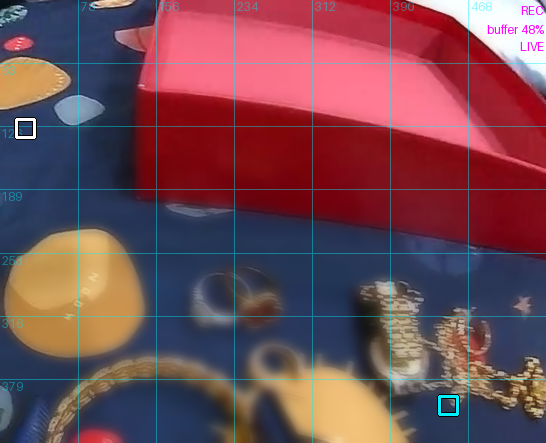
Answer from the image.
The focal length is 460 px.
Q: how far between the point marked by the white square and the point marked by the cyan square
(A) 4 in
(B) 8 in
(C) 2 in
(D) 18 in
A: (B)
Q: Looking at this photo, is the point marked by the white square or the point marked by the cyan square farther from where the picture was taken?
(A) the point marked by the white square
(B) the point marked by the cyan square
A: (A)
